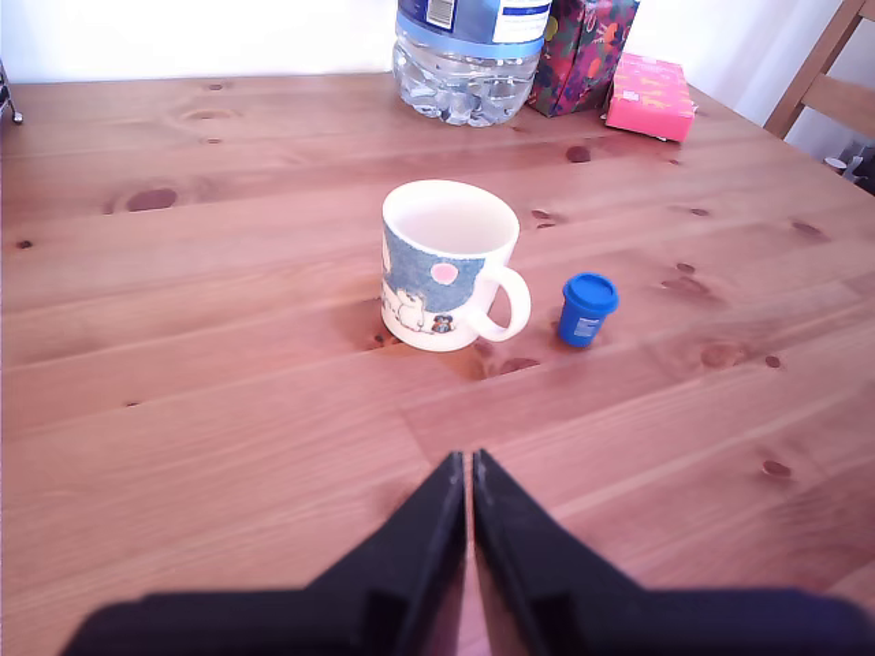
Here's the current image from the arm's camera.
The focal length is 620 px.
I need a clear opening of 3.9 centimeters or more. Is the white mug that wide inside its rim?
yes
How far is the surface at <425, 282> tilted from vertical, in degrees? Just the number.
9
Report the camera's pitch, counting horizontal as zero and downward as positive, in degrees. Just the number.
42
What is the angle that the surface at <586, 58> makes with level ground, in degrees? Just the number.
87
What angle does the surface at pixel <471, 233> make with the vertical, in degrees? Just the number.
10
